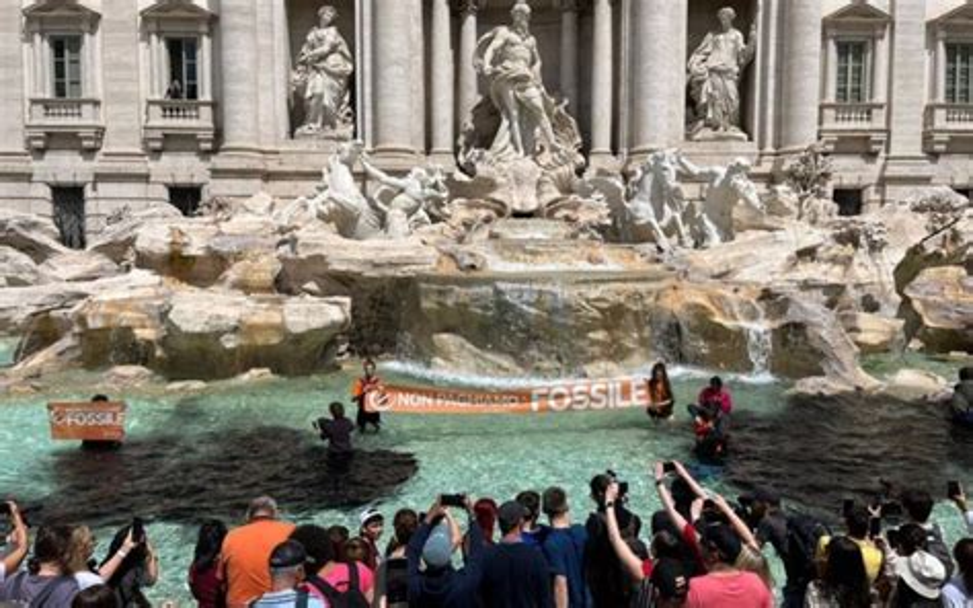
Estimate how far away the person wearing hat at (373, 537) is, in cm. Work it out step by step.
Edges: (375, 506), (370, 566)
Actual span: about 31.5 cm
Span in pixels = sqrt((375 - 370)^2 + (566 - 506)^2) = 60 px
Focal length: about 850 px
Distance from the camera = focal length * actual span / span in pixels = 850 * 31.5 / 60 = 446.2 cm
